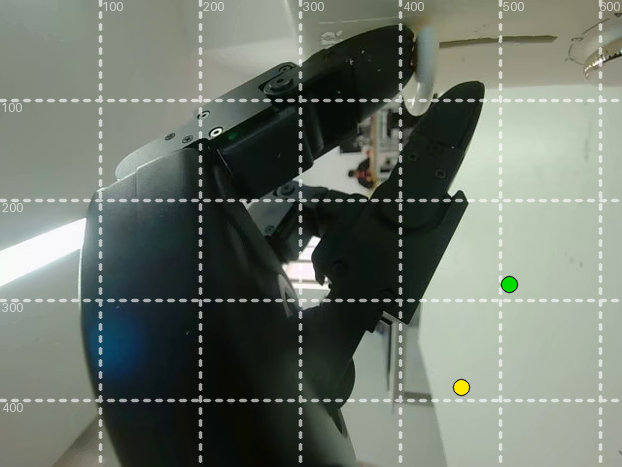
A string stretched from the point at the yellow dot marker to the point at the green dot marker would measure 10.7 inches.
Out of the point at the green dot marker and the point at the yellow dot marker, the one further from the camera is the point at the yellow dot marker.
